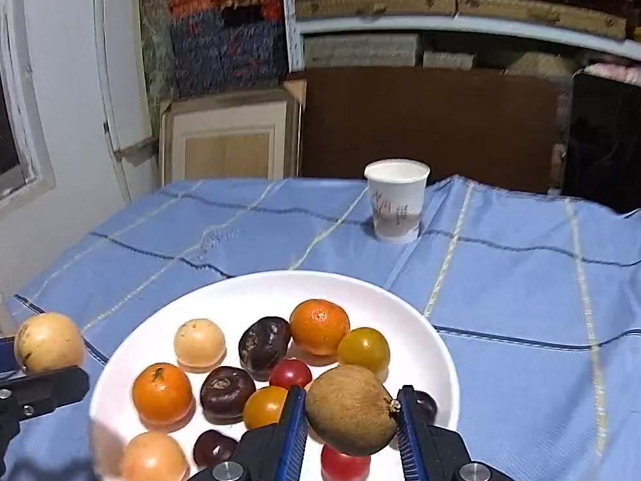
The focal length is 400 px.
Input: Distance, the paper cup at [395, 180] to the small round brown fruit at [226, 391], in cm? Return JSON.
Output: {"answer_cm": 28.1}
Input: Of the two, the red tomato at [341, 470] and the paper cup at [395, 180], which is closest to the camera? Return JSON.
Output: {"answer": "red tomato"}
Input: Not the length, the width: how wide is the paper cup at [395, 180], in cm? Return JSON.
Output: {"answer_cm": 6.1}
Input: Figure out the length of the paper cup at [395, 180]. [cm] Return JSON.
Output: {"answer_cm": 10.0}
